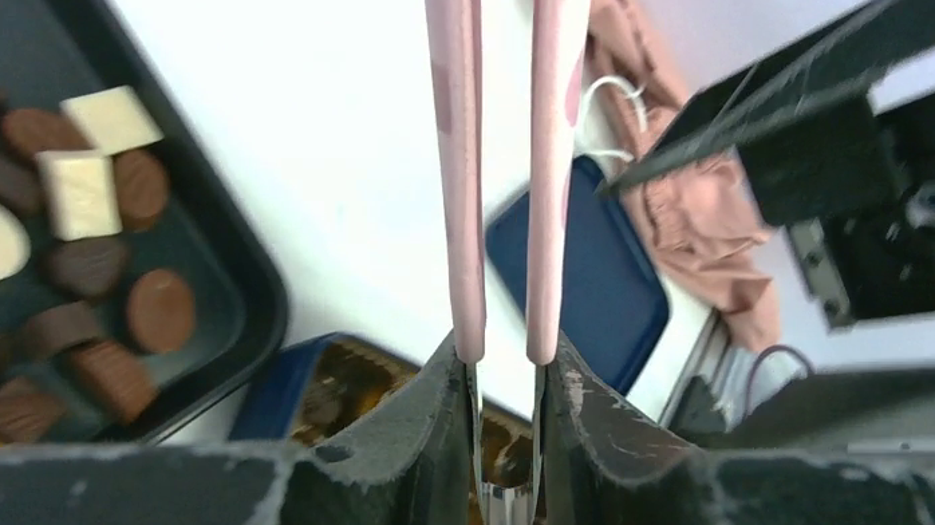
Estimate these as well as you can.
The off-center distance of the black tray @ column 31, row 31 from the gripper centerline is 21.4 centimetres to the left.
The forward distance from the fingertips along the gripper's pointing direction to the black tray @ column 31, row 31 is 16.5 centimetres.
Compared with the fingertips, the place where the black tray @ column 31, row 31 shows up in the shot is higher.
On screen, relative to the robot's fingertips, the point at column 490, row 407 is lower.
